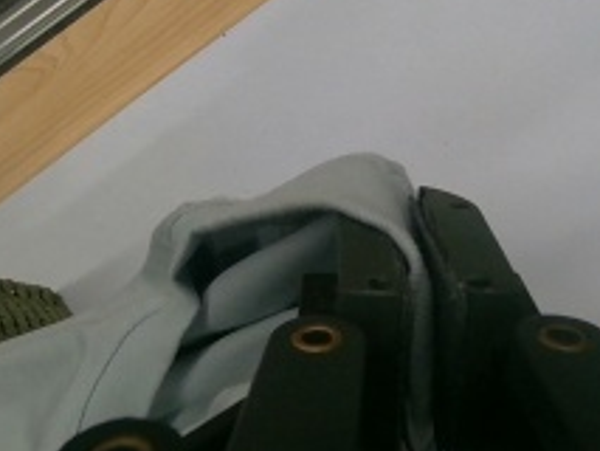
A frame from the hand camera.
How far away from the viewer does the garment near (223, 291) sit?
approximately 138 mm
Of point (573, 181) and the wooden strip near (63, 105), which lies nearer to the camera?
point (573, 181)
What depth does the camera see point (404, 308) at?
approximately 81 mm
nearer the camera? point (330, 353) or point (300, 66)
point (330, 353)
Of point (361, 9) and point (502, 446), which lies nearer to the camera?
point (502, 446)
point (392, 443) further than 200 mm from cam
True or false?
false
